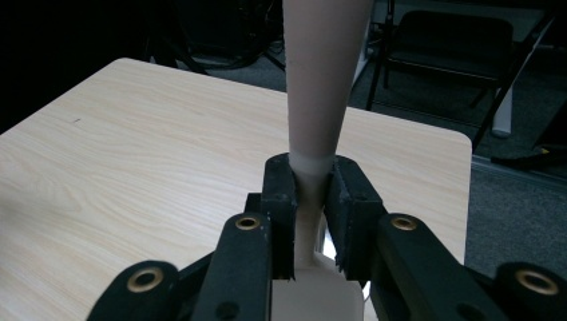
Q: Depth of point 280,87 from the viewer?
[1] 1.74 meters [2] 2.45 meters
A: [1]
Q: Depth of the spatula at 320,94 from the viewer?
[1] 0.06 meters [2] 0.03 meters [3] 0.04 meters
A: [1]
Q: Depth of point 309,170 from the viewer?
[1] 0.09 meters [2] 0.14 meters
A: [1]
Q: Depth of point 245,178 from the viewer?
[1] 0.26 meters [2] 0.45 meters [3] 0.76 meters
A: [2]
